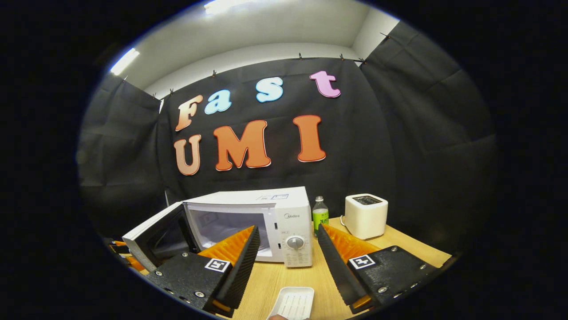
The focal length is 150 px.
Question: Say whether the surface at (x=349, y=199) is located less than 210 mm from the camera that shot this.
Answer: Nope

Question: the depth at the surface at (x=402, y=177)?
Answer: The surface at (x=402, y=177) sits about 619 mm away.

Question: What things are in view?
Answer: There is an open white microwave, a green-labelled bottle, a white boxy appliance, a white tray, a wooden table, two gripper jaws, black curtains and large colourful letters.

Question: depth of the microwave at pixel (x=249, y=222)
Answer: Roughly 592 mm from the viewpoint.

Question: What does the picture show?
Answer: A fisheye view shows a gripper's two orange-and-black jaws over a wooden table with an open white microwave, in front of black curtains with large colourful letters.

